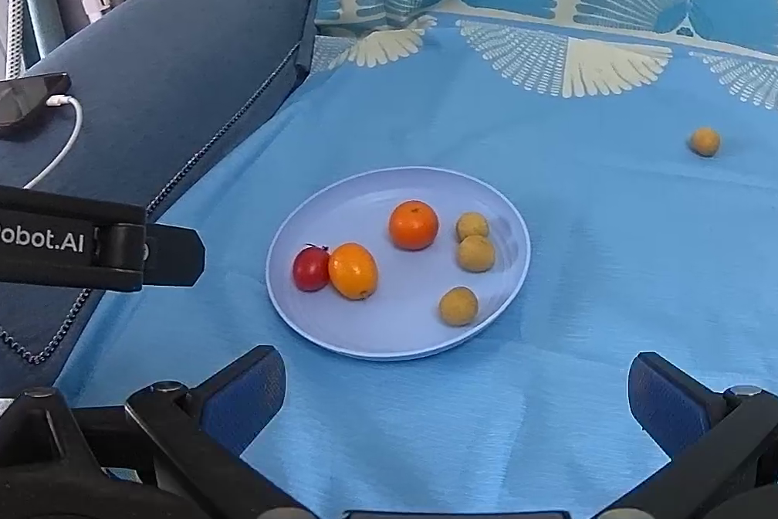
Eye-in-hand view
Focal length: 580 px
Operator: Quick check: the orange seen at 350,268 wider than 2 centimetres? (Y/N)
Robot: Y
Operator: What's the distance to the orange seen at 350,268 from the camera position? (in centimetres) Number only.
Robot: 39.8
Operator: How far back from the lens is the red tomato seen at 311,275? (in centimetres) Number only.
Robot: 40.7
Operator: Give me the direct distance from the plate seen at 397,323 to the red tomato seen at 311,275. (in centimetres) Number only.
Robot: 7.3
